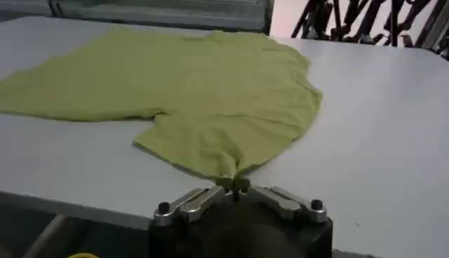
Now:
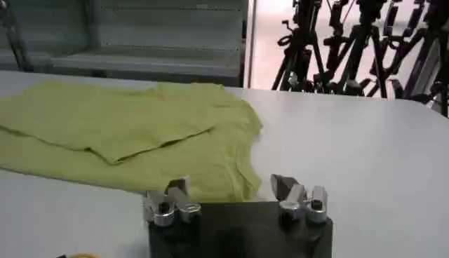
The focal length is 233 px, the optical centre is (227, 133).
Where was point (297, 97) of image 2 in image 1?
[329, 45]
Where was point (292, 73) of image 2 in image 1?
[310, 27]
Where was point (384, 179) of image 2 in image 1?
[400, 97]
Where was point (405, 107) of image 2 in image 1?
[417, 54]
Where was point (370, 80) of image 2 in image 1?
[383, 36]
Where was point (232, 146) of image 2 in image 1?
[292, 76]
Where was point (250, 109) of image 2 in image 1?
[295, 52]
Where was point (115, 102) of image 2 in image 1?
[184, 46]
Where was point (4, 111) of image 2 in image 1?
[103, 51]
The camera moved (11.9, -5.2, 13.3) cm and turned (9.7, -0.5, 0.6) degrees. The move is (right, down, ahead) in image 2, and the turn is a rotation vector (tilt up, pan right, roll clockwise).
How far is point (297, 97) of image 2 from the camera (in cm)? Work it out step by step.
In image 1: (329, 45)
Lens distortion: small
With the camera's turn undone = (329, 45) rotated by (-9.7, 0.5, -0.6) degrees = (326, 87)
Disparity in x = 326 - 297 = 29 px
Pixels from centre = 326 - 227 = 99 px
Depth = (focal length * move right - pixels from centre * move ahead) / disparity = (233 * 11.9 - 99 * 13.3) / 29 = (2772.7 - 1316.7) / 29 = 1456 / 29 = 50.2 cm
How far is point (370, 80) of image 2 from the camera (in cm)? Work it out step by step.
In image 1: (383, 36)
Lens distortion: small
With the camera's turn undone = (383, 36) rotated by (-9.7, 0.5, -0.6) degrees = (377, 78)
Disparity in x = 377 - 370 = 7 px, too small to triangulate
Estimated depth ~ 114.1 cm
